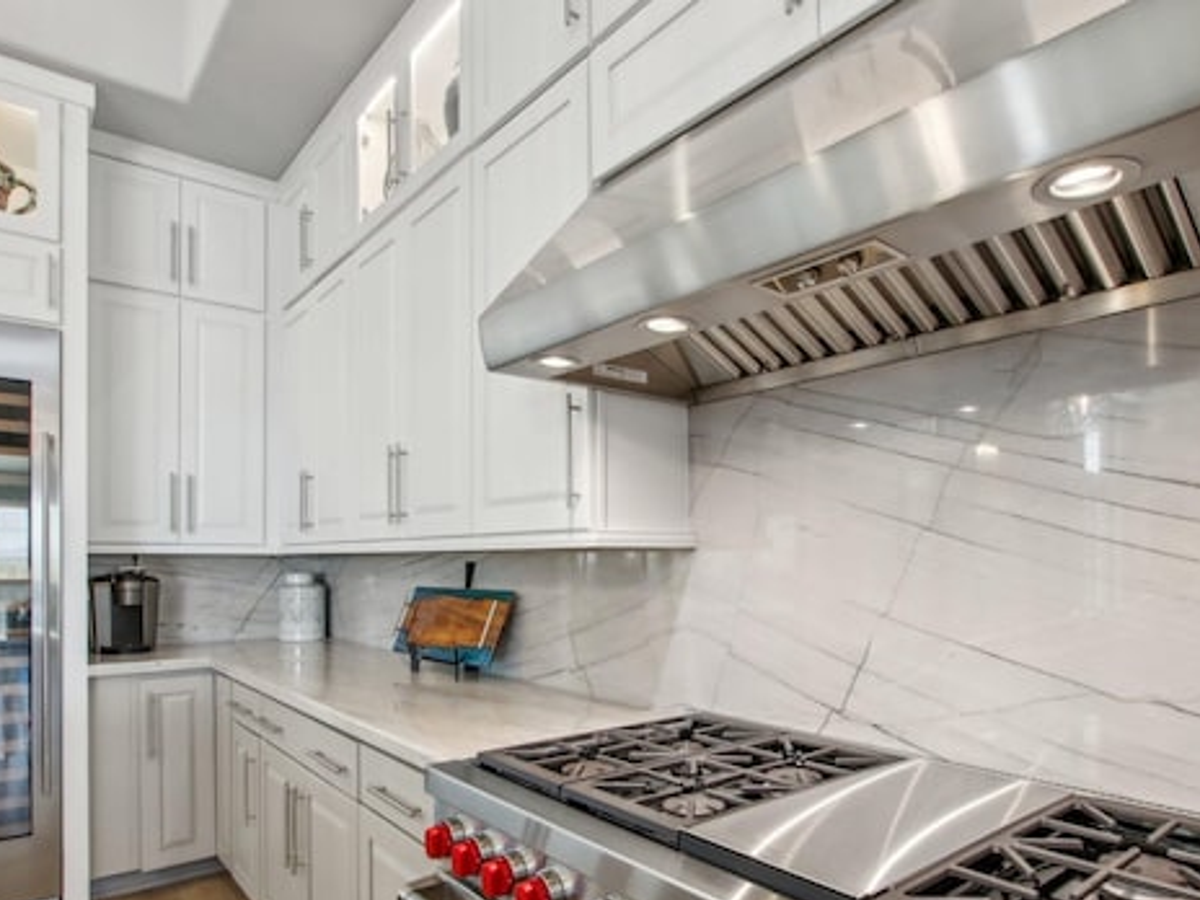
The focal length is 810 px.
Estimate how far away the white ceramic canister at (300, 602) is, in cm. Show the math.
Endpoints: (303, 571), (303, 642)
True span ≈ 30.3 cm
Apparent span = 642 − 571 = 71 px
Depth = focal length × true span ÷ apparent span = 810 × 30.3 ÷ 71 = 345.7 cm
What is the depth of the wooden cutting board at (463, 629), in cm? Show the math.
Endpoints: (396, 628), (510, 628)
True span ≈ 34.0 cm
Apparent span = 510 − 396 = 114 px
Depth = focal length × true span ÷ apparent span = 810 × 34.0 ÷ 114 = 241.6 cm
